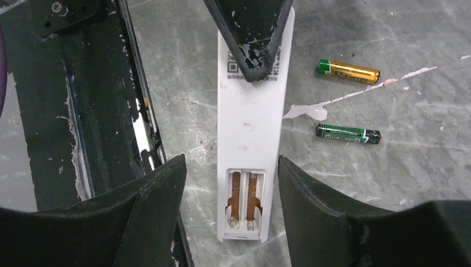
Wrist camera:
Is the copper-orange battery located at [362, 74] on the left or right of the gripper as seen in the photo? Right, as far as I can tell.
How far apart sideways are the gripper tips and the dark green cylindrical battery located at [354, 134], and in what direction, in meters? About 0.086 m to the right, I think.
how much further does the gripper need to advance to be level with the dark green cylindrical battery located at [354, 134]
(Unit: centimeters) 2.6 cm.
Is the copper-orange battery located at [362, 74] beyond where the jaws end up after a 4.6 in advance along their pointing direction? no
